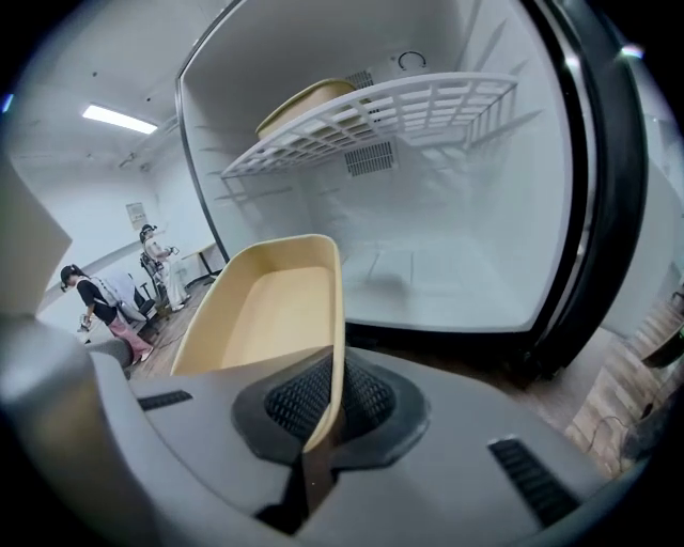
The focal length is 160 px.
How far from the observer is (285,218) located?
1.051 feet

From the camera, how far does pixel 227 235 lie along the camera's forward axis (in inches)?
8.58

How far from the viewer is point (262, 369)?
7.1 centimetres

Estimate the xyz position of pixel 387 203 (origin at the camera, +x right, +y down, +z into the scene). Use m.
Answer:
(0.095, -0.130, 0.297)

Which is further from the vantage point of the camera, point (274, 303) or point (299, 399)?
point (274, 303)

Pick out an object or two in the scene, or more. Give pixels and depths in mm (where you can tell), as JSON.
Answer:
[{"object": "container", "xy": [262, 305], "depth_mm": 152}, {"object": "shelf", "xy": [405, 112]}, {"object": "fridge", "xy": [469, 234], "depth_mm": 248}]

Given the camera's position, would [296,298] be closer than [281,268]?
Yes

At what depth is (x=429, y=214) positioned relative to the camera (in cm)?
27.5

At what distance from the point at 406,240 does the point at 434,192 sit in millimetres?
108

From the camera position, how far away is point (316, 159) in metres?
0.303

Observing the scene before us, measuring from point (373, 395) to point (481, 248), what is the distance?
0.898ft

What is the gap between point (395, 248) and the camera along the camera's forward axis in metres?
0.309

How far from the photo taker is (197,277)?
10.639ft

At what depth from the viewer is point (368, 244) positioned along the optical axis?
1.146 ft

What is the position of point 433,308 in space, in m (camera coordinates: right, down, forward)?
(0.103, 0.042, 0.160)

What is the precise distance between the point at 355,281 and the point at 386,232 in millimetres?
145

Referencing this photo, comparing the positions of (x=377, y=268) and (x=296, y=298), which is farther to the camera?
(x=377, y=268)

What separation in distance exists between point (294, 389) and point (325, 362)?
1.12 inches
